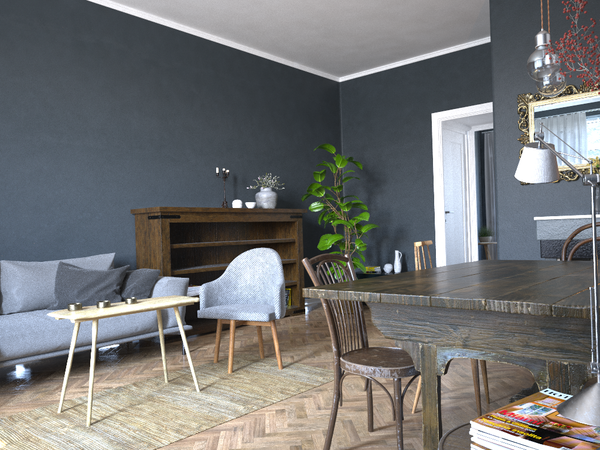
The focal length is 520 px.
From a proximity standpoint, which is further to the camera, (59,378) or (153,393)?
(59,378)

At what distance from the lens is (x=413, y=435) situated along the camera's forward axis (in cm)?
230

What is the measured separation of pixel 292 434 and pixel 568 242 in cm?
184

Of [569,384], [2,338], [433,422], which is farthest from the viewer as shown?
[2,338]

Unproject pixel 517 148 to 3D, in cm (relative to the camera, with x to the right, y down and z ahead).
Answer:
(187, -73, 447)

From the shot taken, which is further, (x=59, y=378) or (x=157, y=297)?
(x=59, y=378)

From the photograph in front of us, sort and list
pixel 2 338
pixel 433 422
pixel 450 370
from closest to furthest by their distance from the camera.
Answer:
pixel 433 422 < pixel 2 338 < pixel 450 370

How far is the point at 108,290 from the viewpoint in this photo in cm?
374

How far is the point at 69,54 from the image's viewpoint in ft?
14.1

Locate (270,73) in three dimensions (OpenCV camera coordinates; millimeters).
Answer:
(-347, -1871, 6084)

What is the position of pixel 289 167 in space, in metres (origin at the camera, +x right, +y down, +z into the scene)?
(-0.13, -0.79, 6.29)

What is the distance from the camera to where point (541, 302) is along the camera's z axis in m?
1.30

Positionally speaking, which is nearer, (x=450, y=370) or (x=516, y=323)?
(x=516, y=323)

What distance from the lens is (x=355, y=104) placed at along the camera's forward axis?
695cm

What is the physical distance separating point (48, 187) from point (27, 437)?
2.29 m

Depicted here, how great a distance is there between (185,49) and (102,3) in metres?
0.89

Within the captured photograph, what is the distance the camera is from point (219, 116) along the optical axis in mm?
5488

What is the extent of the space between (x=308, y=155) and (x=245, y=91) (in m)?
1.23

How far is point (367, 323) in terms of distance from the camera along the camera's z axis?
511 cm

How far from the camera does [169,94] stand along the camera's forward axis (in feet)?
16.5

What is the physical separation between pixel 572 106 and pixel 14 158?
4.38 metres

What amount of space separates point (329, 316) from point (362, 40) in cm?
438

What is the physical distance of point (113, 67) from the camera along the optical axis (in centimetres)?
459
